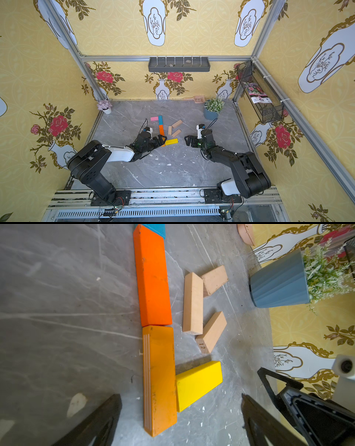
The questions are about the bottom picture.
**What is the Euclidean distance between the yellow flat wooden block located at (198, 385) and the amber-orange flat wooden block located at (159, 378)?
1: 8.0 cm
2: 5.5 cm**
2

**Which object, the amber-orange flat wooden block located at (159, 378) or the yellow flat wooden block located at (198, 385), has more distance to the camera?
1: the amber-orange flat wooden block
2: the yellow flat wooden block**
2

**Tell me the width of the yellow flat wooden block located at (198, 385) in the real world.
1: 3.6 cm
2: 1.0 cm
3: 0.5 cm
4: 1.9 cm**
1

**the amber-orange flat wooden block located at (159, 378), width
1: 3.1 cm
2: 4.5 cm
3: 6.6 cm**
1

